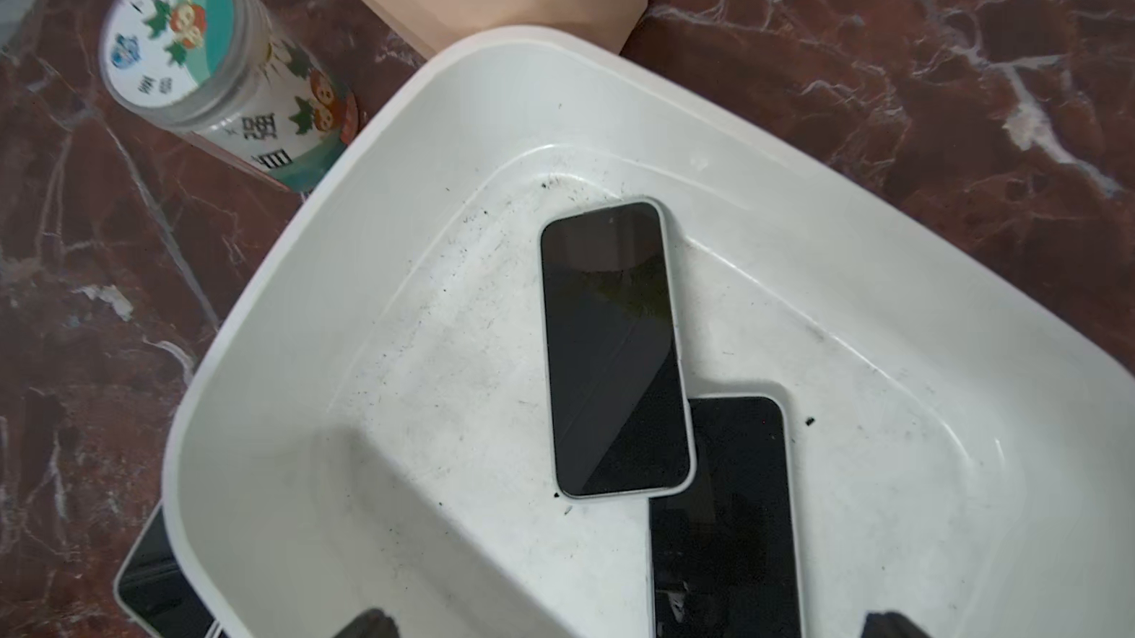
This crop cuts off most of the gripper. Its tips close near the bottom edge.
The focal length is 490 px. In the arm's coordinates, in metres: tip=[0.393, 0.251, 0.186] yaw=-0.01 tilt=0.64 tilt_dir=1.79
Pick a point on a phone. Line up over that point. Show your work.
Phone: at (622, 426)
Going straight down, the gripper lands at: (681, 512)
Error right in the image ≈ -0.029 m
Error up in the image ≈ 0.040 m
Image right, in the arm's axes = (cos(yaw), sin(yaw)) = (cos(-0.01), sin(-0.01)) = (1.000, -0.010)
Image up, in the arm's axes = (-sin(yaw), cos(yaw)) = (0.010, 1.000)
Move = error right * image right + error up * image up = -0.029 * (1.000, -0.010) + 0.040 * (0.010, 1.000) = (-0.029, 0.040) m
New position = tip + move = (0.393, 0.251) + (-0.029, 0.040) = (0.364, 0.291) m
Length of the move = sqrt((-0.029)^2 + 0.040^2) = 0.049 m
Lined up before moving (within 0.02 m)? 0.049 >= 0.02, so no
